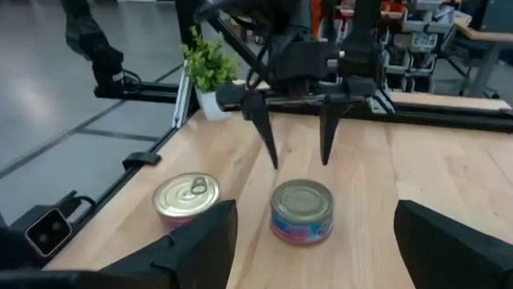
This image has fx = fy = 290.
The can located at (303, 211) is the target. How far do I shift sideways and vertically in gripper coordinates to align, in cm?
Move the gripper 0.8 cm right and 12.3 cm down.
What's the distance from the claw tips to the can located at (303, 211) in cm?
24.3 cm, roughly.
